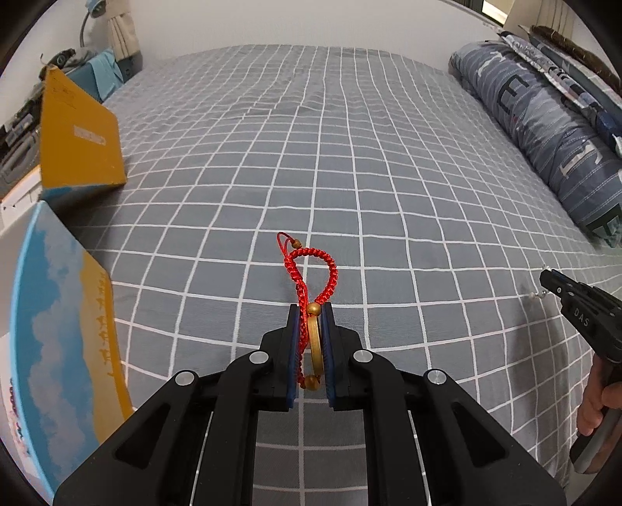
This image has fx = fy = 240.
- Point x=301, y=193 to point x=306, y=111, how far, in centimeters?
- Approx. 26 cm
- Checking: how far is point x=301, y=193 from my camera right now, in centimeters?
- Approx. 27 cm
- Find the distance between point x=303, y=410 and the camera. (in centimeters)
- Approx. 14 cm
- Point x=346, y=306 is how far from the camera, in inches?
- Approx. 7 in
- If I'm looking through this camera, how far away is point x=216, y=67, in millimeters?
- Approx. 583 mm
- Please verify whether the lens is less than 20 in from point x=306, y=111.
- Yes
